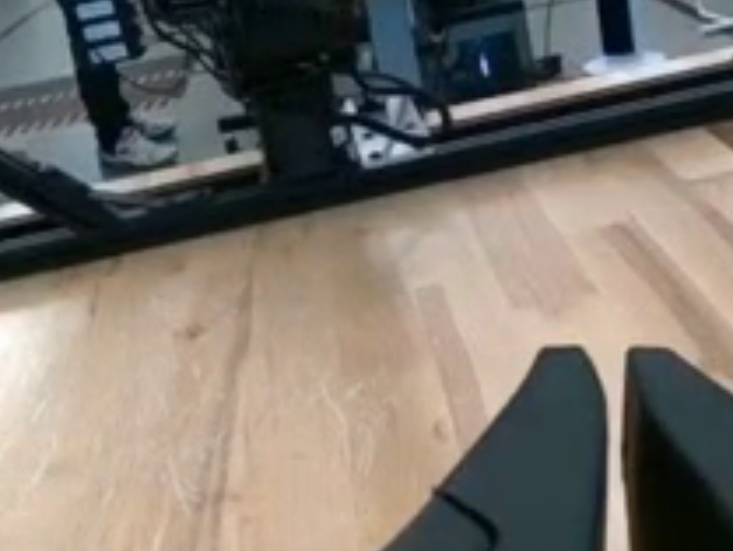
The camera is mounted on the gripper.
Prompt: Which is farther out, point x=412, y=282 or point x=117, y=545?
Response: Point x=412, y=282.

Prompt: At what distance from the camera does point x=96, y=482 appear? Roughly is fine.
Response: 0.50 m.

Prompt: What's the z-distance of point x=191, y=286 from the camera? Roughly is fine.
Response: 0.68 m.

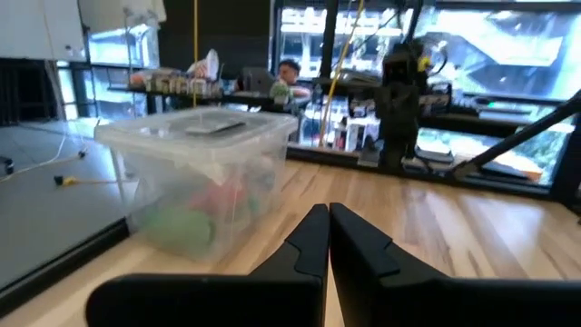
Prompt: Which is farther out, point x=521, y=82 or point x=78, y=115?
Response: Point x=78, y=115.

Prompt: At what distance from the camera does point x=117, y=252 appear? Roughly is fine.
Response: 0.39 m.

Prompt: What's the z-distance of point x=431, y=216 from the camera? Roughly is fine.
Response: 0.52 m.

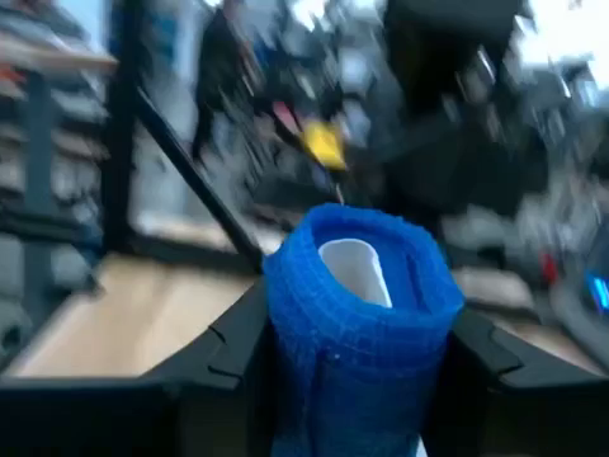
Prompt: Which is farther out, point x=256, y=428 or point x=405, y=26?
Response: Point x=405, y=26.

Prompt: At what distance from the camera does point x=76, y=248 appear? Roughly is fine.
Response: 0.59 m.

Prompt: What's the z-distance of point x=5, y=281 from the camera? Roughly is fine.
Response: 1.58 m.

